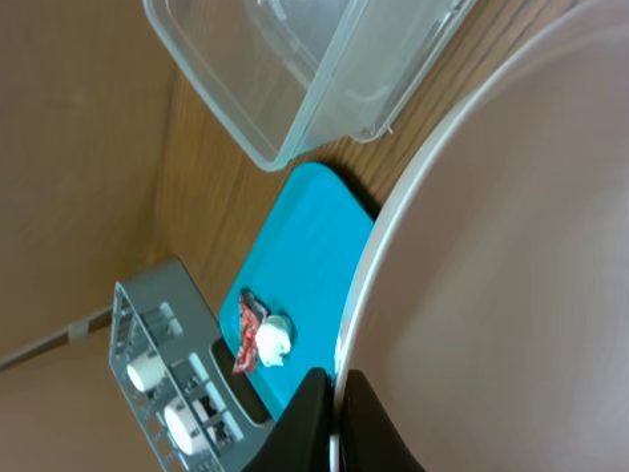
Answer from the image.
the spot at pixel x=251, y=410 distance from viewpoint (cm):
68.4
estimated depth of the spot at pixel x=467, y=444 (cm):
12.0
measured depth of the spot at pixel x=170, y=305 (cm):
71.3
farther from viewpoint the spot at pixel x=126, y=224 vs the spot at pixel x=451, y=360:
spot at pixel x=126, y=224
